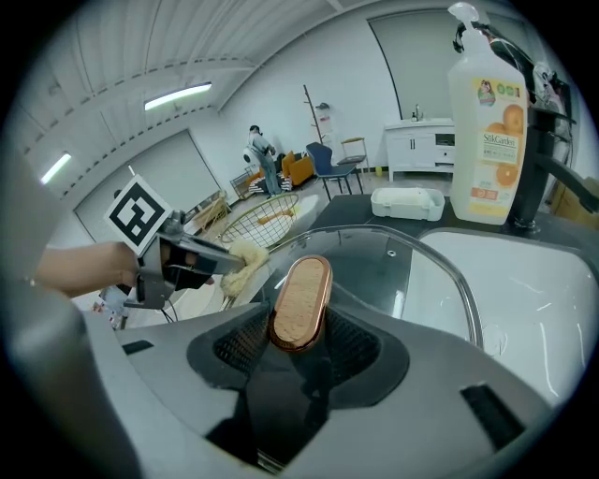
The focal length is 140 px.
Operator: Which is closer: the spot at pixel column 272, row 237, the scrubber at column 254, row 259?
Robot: The scrubber at column 254, row 259.
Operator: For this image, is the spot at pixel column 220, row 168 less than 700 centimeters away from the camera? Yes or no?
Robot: Yes.
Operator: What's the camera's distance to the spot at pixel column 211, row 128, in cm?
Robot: Approximately 307.8 centimeters.
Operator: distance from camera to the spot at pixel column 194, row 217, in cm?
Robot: Approximately 319.9 centimeters.
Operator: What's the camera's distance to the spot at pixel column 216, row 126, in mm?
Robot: Approximately 3136 millimeters.
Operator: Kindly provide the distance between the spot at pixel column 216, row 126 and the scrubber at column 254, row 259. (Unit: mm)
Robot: Approximately 4928 millimeters.
